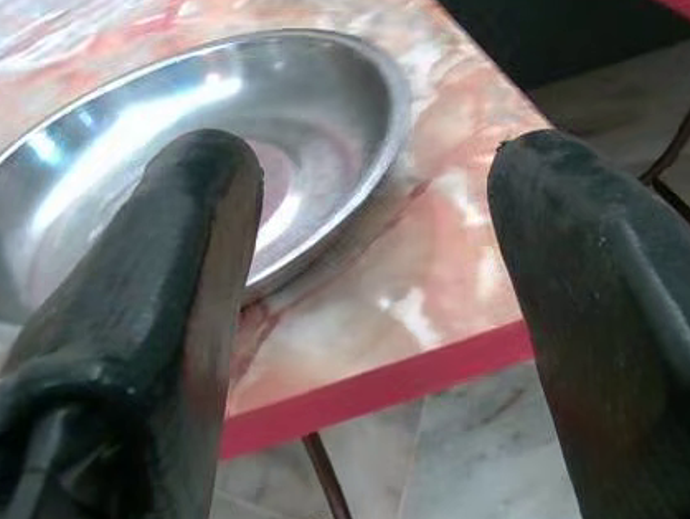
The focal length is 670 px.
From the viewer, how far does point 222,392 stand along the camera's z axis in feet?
0.262

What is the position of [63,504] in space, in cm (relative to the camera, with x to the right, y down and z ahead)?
(-2.5, 2.2, 6.1)

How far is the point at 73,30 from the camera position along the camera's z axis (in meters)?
0.556

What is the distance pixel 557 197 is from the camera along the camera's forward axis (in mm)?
77

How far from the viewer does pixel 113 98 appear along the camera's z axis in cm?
33.2

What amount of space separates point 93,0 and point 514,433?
78.9 cm

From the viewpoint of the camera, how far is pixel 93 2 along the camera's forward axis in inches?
23.90

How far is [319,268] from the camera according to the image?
23.9cm

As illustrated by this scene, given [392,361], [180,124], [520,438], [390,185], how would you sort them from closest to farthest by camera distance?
[392,361], [390,185], [180,124], [520,438]

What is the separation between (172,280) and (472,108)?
0.248 meters

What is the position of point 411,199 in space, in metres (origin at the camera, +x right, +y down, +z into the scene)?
(0.025, -0.023, 0.254)

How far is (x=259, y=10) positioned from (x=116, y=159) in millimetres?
193

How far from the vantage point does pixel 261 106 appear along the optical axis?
326 millimetres

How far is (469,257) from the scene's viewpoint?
22.3 cm

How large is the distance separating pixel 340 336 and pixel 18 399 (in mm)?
153

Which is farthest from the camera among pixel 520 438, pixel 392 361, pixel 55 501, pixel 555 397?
pixel 520 438

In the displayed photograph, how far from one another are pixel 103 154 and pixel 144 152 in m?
0.020

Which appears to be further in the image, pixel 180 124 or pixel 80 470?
pixel 180 124

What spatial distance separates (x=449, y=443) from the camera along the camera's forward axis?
1011mm

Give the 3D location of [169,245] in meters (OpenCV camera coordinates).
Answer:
(-0.017, -0.001, 0.065)

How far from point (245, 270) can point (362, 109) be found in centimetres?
20.2

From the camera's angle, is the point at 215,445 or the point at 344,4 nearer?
the point at 215,445

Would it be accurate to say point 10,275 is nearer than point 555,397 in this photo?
No
